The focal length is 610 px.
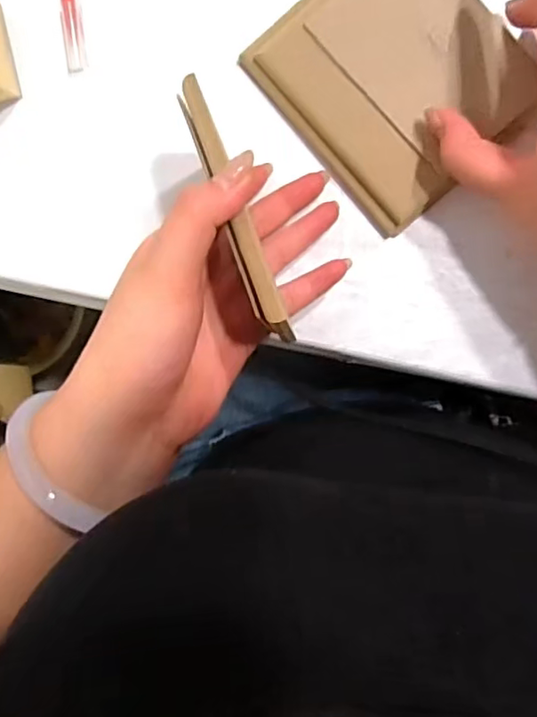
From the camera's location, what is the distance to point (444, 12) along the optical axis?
315 millimetres

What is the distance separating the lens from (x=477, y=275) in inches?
14.03

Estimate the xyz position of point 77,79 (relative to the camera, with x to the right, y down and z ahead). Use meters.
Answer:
(-0.114, -0.167, 0.347)

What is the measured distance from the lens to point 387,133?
32.8cm

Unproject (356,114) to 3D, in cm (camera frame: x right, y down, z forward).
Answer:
(4.8, -13.4, 32.8)

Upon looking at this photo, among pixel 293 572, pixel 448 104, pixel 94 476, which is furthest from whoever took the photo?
pixel 448 104

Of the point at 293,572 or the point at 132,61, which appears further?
the point at 132,61

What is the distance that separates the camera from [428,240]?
35.7cm

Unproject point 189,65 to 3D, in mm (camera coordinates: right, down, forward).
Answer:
(-47, -174, 346)

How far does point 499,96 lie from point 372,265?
11.1cm

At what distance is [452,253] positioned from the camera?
0.356 metres

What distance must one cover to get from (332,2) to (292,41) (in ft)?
0.095

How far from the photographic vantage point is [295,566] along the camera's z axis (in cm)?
22.0

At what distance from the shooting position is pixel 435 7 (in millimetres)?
315

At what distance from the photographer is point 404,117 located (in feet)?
1.072

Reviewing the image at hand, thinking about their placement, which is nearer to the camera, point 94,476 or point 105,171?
point 94,476

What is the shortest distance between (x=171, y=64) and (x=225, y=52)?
33 millimetres

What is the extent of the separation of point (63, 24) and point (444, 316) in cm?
28.3

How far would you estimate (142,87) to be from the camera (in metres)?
0.345

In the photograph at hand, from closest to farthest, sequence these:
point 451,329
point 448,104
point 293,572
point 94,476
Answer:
point 293,572 → point 94,476 → point 448,104 → point 451,329

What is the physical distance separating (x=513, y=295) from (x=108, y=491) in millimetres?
246

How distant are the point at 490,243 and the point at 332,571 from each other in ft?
0.711
